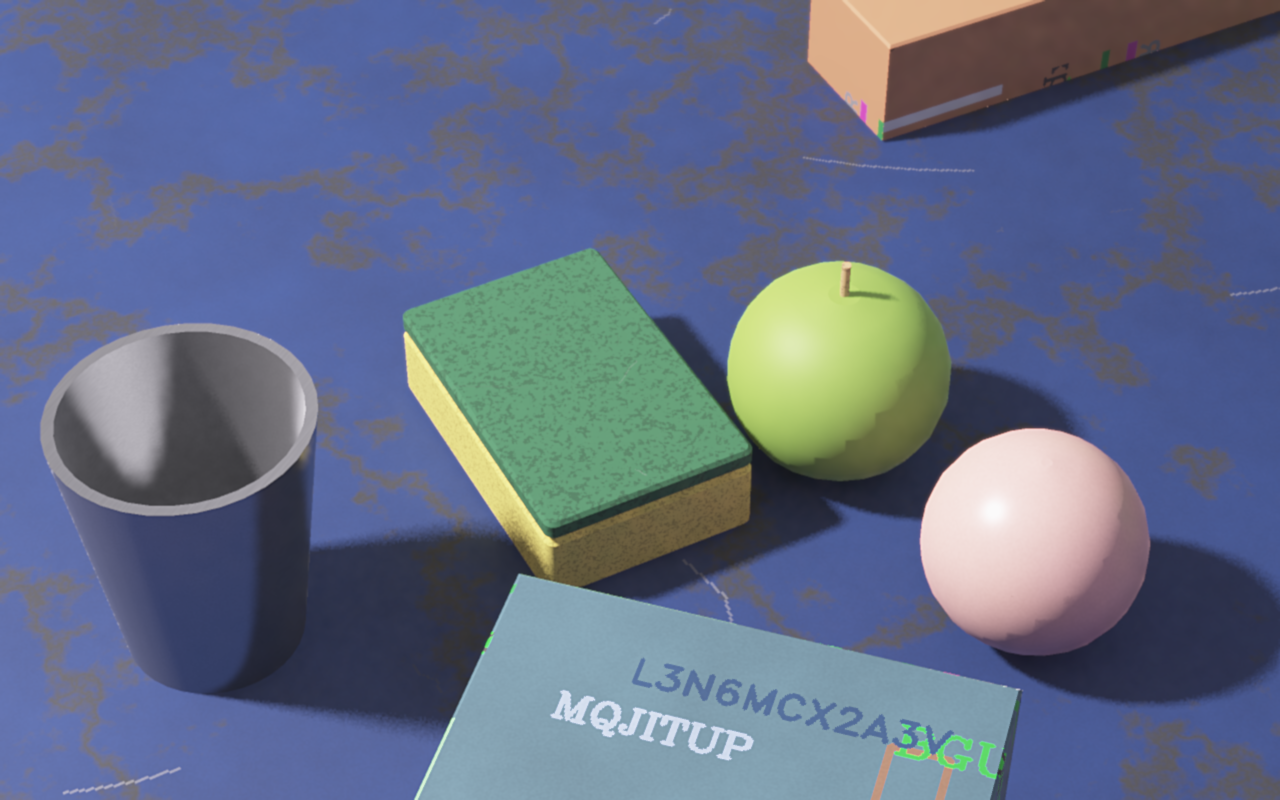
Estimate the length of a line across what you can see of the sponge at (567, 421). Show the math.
Physical size ≈ 6.5 cm
Endpoints: (475, 483), (675, 350)
Size in the image = √((675 − 475)² + (483 − 350)²) = 240 px
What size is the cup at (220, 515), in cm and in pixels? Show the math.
Physical size ≈ 9.1 cm
Endpoints: (140, 331), (284, 662)
Size in the image = √((284 − 140)² + (662 − 331)²) = 361 px
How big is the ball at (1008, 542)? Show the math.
Physical size ≈ 5.6 cm
Endpoints: (921, 542), (1149, 542)
Size in the image = 1149 − 921 = 228 px
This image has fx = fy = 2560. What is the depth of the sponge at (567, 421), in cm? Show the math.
Distance from the camera = focal length × physical size ÷ size in the image = 2560 × 6.5 ÷ 240 = 69.3 cm
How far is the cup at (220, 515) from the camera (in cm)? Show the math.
Distance from the camera = focal length × physical size ÷ size in the image = 2560 × 9.1 ÷ 361 = 64.5 cm
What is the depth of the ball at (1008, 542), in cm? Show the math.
Distance from the camera = focal length × physical size ÷ size in the image = 2560 × 5.6 ÷ 228 = 62.9 cm
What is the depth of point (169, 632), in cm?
62.3
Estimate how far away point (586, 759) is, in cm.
52.8
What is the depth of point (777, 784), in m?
0.523
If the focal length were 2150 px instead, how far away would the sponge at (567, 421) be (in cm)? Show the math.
Distance from the camera = focal length × physical size ÷ size in the image = 2150 × 6.5 ÷ 240 = 58.2 cm
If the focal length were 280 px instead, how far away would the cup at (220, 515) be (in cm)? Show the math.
Distance from the camera = focal length × physical size ÷ size in the image = 280 × 9.1 ÷ 361 = 7.1 cm
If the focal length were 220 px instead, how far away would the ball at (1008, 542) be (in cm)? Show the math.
Distance from the camera = focal length × physical size ÷ size in the image = 220 × 5.6 ÷ 228 = 5.4 cm
